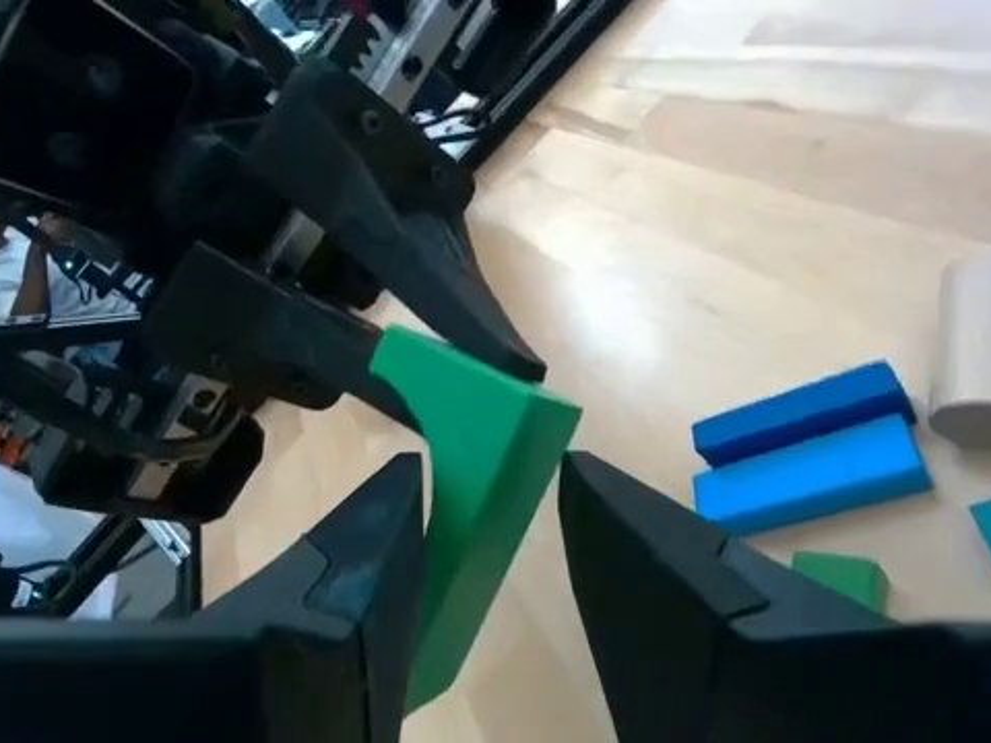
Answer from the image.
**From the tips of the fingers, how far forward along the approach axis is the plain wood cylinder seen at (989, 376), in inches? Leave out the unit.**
4

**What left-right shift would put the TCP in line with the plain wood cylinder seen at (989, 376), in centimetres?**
16 right

